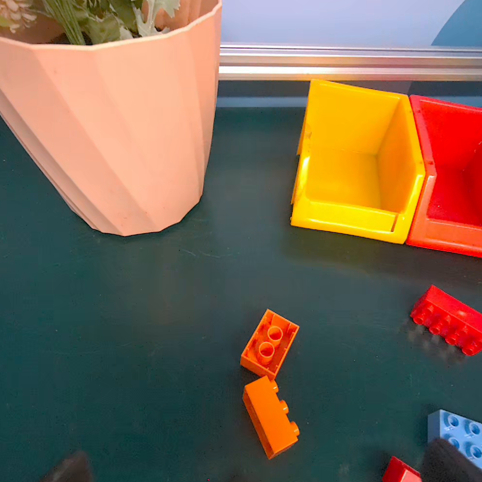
The vertical direction in the image that takes the gripper toward the peach flower pot at <108, 110> is up.
Horizontal move in the image needed to bring the peach flower pot at <108, 110> to the orange brick at <268, 411>: right.
Sliding the peach flower pot at <108, 110> over to the orange brick at <268, 411> would move it in the image in this vertical direction: down.
